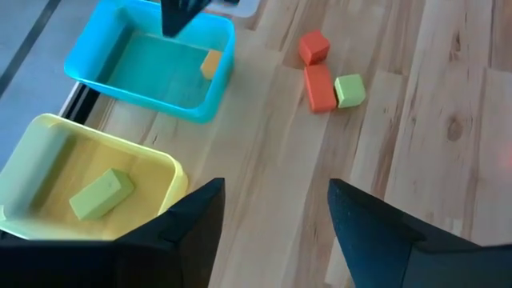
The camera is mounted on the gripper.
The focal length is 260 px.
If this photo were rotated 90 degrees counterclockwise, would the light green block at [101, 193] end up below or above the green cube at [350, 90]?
below
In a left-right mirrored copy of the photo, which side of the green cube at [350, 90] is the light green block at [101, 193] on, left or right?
right
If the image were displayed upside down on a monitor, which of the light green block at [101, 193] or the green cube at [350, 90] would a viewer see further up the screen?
the light green block
